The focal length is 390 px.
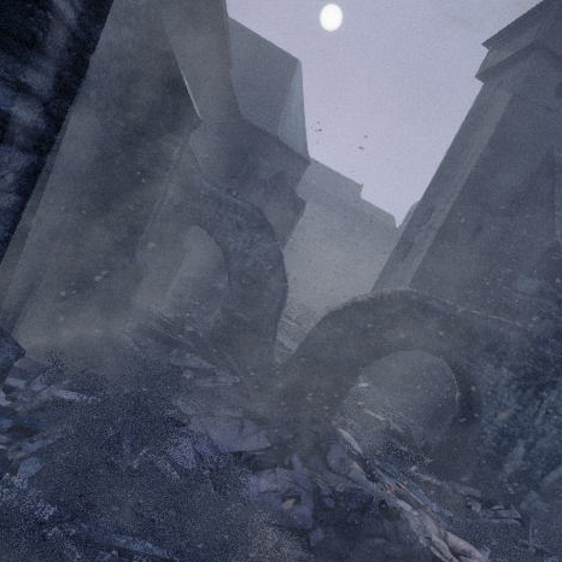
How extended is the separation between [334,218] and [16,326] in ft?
110

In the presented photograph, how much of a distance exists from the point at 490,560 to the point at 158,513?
670cm

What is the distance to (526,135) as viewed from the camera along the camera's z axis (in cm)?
1395

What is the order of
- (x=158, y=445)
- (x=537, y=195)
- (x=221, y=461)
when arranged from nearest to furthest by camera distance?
1. (x=158, y=445)
2. (x=221, y=461)
3. (x=537, y=195)

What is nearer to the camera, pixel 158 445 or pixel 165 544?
pixel 165 544

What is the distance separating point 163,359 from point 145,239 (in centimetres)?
248

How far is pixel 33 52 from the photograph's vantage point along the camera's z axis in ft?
7.34

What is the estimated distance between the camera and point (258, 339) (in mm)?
9716

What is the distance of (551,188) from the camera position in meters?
13.2

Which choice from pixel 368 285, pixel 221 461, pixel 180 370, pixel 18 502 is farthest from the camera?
pixel 368 285

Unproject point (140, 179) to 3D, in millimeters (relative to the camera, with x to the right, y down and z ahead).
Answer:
(-2307, -1686, 6482)

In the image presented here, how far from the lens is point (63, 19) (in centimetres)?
235

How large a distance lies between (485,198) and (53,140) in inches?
587

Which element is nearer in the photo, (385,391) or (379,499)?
(379,499)

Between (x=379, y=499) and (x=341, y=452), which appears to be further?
(x=341, y=452)

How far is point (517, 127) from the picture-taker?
1388 centimetres

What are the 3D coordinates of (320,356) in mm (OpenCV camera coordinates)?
(900, 1693, 8647)

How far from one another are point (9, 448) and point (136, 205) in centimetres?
382

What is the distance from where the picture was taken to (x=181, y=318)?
32.3ft

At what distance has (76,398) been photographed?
6063mm

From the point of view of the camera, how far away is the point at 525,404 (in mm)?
8712

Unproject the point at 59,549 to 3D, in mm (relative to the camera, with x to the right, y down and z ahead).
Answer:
(-2029, 2473, 3655)

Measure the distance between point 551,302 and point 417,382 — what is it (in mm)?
5620
